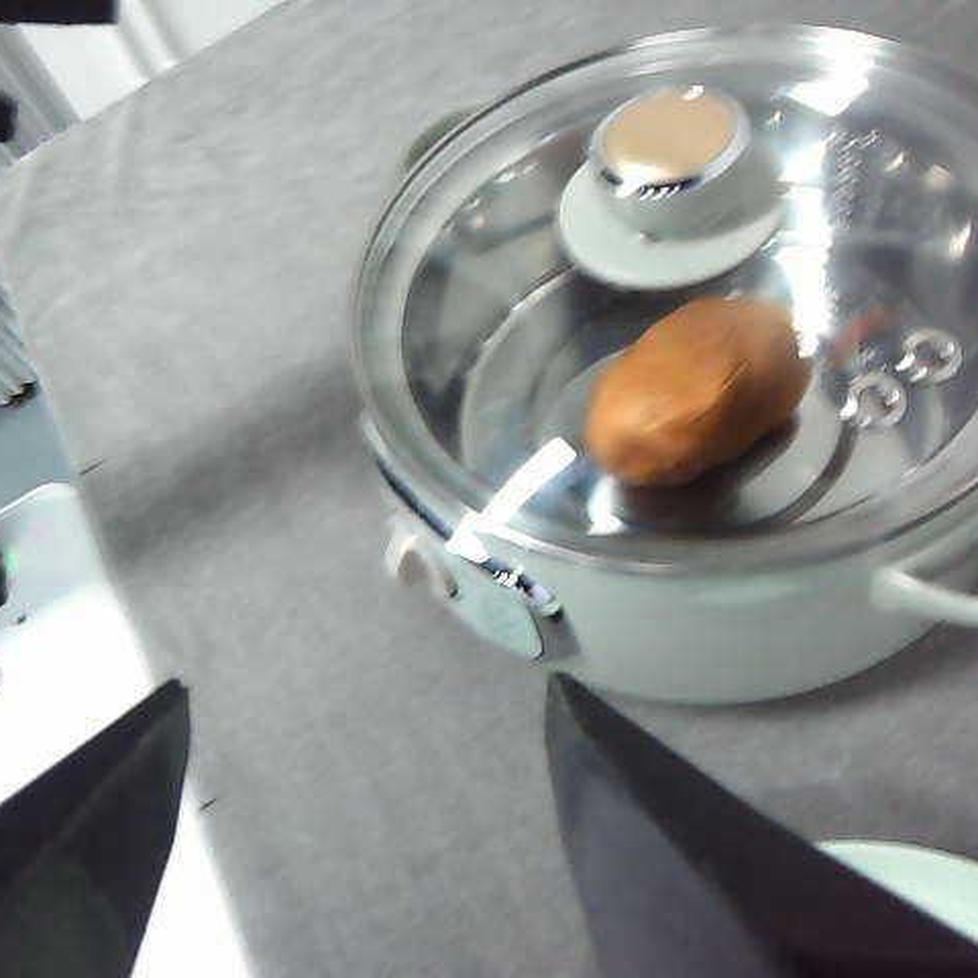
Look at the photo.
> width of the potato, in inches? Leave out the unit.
2.3
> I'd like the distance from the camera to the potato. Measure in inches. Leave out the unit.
13.3
